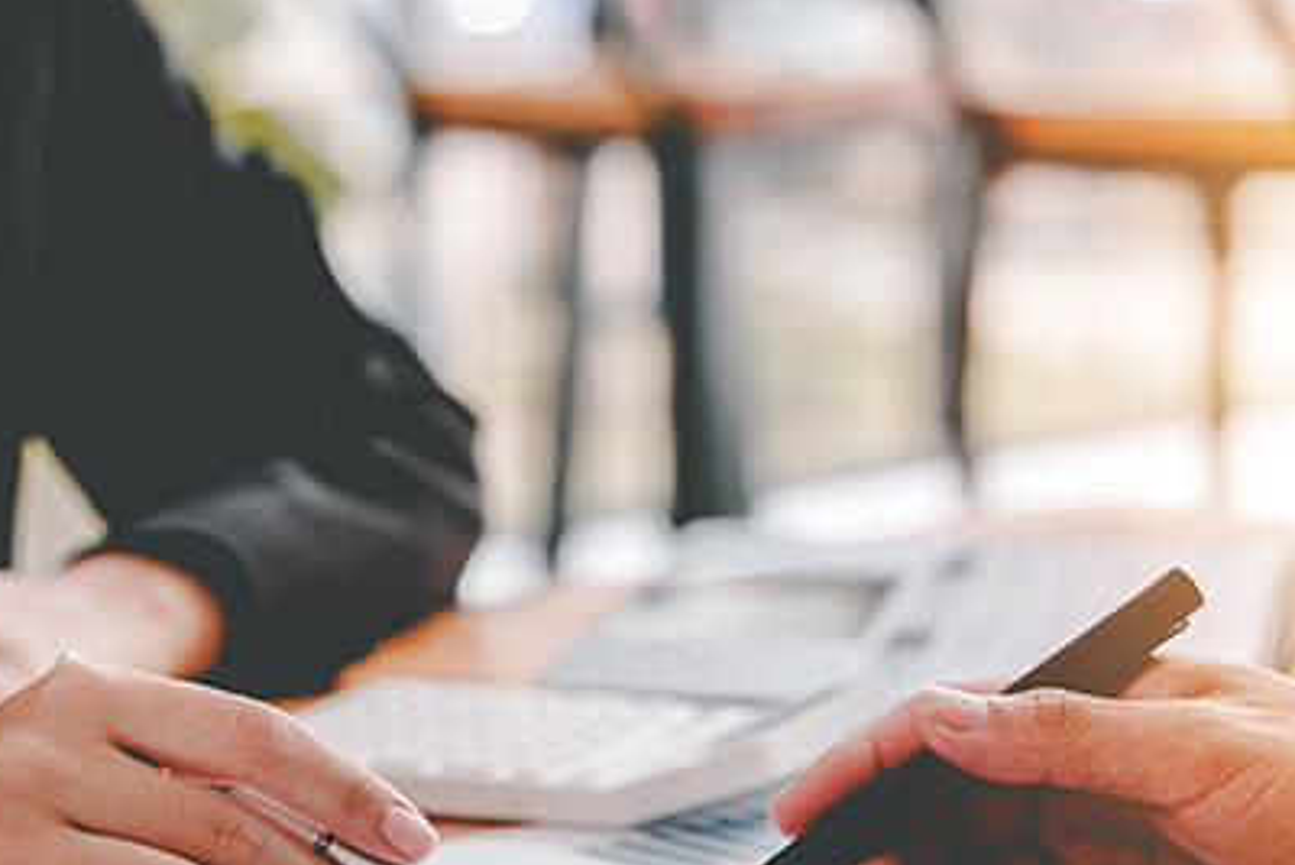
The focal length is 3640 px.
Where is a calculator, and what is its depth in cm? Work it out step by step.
Position in the image: (577, 743)
Opposite edges: (305, 724), (888, 704)
Apparent span = √((888 − 305)² + (724 − 704)²) = 583 px
Real span ≈ 14.3 cm
Depth = focal length × real span / apparent span = 3640 × 14.3 / 583 = 89.3 cm
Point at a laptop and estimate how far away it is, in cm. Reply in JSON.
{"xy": [1069, 575], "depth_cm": 108.3}
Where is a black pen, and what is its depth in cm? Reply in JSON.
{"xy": [924, 779], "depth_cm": 73.0}
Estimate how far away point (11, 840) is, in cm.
71.5
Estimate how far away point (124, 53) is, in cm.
115.3
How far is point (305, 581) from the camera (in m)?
1.020
